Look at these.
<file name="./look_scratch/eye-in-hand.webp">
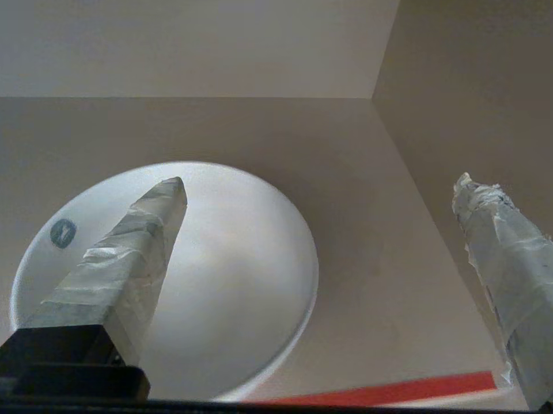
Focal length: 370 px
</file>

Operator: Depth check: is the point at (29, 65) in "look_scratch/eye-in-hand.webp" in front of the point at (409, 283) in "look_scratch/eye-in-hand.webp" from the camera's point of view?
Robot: No.
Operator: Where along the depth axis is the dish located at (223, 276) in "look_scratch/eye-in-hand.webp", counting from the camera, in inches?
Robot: 8.4 in.
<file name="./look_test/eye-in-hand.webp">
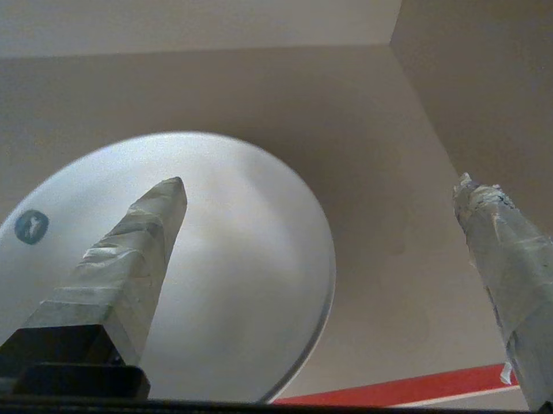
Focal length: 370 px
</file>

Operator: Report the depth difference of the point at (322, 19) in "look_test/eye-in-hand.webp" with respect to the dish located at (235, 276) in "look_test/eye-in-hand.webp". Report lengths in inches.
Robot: 5.2 in.
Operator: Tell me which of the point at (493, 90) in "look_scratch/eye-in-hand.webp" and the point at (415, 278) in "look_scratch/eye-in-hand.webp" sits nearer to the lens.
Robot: The point at (493, 90) in "look_scratch/eye-in-hand.webp".
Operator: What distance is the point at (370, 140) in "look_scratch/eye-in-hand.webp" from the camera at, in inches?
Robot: 12.9 in.
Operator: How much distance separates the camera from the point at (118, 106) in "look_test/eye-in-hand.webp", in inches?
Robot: 10.9 in.
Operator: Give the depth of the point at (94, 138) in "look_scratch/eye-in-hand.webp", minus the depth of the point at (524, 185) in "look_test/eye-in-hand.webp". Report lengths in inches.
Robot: 5.6 in.
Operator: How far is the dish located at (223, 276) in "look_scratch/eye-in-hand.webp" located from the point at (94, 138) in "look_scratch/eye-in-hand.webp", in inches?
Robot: 7.1 in.
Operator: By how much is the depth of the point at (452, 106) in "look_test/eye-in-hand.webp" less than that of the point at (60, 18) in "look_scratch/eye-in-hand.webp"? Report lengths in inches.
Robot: 2.9 in.
